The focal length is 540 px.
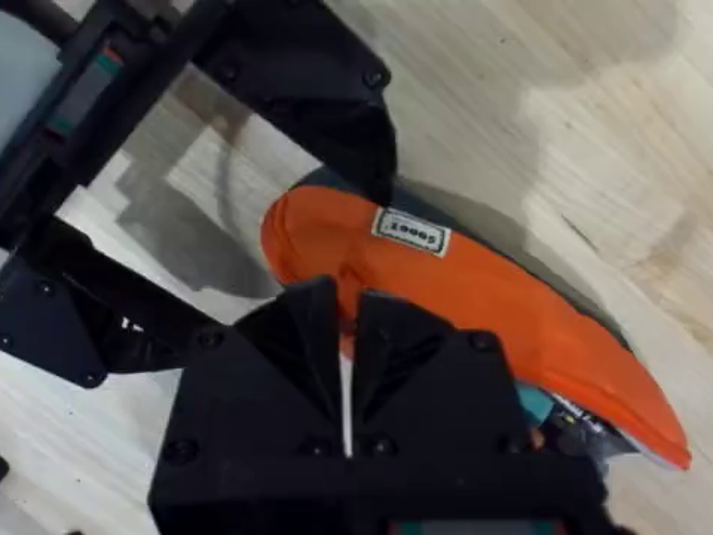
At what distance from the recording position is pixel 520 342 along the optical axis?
232mm

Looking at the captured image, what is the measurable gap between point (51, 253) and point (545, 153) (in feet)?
0.766

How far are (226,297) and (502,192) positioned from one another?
170 millimetres

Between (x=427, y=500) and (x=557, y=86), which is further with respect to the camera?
(x=557, y=86)

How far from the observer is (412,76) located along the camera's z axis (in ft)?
0.900

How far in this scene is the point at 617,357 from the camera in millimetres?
257

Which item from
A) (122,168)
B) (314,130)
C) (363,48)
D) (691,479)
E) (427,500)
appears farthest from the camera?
(691,479)

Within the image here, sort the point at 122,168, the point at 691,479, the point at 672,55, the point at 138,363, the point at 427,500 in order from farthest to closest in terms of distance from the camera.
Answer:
the point at 691,479 > the point at 122,168 > the point at 672,55 > the point at 138,363 > the point at 427,500

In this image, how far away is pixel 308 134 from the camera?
0.190 metres

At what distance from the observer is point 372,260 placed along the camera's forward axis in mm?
238

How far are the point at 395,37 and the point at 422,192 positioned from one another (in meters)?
0.079

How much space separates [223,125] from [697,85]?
239 millimetres

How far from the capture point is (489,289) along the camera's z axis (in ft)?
0.799

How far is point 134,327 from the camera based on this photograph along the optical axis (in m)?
0.222

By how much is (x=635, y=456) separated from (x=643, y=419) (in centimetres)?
12.7

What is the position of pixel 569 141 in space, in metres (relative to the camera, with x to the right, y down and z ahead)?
(0.109, -0.065, 0.281)

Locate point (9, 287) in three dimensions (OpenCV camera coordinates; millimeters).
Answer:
(-125, 7, 192)

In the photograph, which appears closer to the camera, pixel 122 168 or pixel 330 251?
pixel 330 251

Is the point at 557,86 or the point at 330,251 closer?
the point at 330,251

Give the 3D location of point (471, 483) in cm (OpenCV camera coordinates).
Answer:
(2.1, 4.0, 10.2)

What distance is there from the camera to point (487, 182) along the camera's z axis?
290 millimetres

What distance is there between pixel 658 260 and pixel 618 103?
89mm

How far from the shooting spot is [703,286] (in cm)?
30.3
